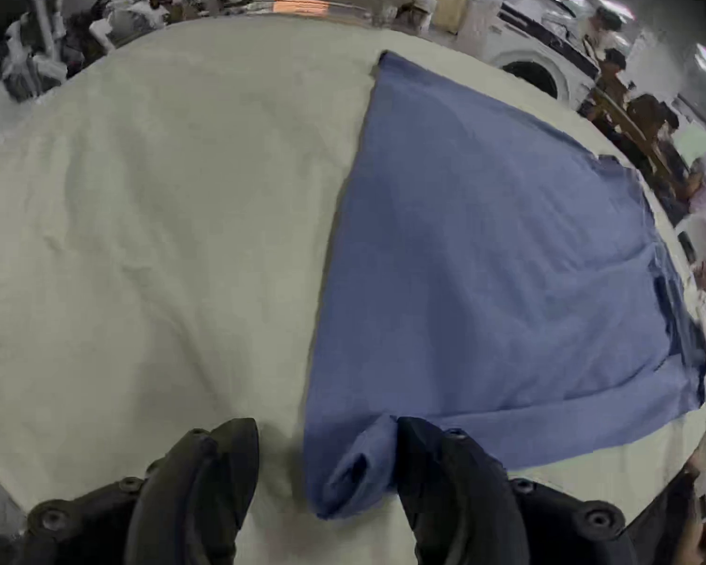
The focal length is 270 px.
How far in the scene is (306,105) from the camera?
203mm

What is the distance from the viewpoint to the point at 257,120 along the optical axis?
0.603 feet

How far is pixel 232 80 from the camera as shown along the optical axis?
21.6 centimetres

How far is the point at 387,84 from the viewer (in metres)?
0.250

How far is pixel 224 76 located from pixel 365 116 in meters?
0.171

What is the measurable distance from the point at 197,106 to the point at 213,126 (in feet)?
0.164

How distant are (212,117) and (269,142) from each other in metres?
0.067

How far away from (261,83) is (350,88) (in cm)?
9.1

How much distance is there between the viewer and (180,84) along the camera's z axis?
208 mm

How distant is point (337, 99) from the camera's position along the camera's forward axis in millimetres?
217

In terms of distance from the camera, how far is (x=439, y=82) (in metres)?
0.275

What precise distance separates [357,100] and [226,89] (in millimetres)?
131

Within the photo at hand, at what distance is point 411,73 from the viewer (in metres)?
0.267

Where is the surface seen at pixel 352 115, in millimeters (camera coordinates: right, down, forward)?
(3, -149, 211)

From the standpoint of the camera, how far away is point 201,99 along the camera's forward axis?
0.632ft

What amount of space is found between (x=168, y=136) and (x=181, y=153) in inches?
1.26

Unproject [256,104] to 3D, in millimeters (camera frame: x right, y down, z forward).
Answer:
(-80, -160, 195)

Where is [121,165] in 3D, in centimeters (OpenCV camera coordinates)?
(-18.0, -10.0, 14.7)
